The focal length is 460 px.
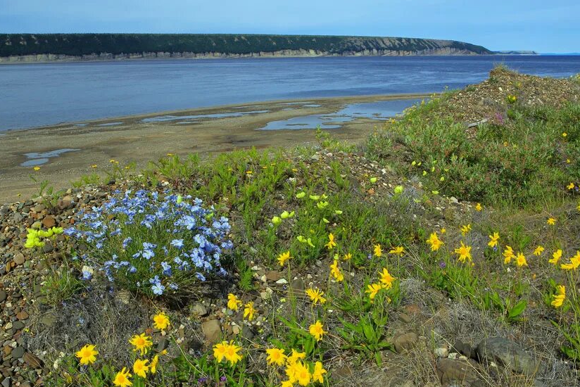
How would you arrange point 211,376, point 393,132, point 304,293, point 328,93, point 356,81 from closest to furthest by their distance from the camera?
point 211,376
point 304,293
point 393,132
point 328,93
point 356,81

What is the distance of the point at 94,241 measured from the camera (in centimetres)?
368

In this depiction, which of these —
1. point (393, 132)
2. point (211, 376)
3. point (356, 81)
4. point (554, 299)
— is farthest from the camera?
point (356, 81)

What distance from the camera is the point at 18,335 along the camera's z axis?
3184 millimetres

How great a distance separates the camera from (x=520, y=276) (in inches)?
133

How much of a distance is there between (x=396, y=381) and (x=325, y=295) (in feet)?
3.32

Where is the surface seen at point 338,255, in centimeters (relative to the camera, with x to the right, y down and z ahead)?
(46, 58, 428)

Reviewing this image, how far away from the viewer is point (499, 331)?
295 centimetres

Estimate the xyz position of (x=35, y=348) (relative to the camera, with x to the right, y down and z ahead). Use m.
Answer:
(-1.72, 1.05, 3.06)

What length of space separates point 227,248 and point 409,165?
13.4 ft

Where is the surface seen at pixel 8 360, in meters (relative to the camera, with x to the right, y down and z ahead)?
(-1.86, 1.11, 3.00)

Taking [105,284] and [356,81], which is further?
[356,81]

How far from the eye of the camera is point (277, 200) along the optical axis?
523 centimetres

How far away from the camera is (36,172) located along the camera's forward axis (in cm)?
989

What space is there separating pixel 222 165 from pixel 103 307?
8.15 feet

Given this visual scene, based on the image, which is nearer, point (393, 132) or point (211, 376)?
point (211, 376)

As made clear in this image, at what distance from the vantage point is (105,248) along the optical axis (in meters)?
3.62

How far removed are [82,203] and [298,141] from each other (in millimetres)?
8798

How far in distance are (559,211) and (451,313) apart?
3.08 meters

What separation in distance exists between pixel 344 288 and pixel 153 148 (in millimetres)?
9827

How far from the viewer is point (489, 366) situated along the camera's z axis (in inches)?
105

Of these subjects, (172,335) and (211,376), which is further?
(172,335)

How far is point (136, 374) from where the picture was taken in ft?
8.21
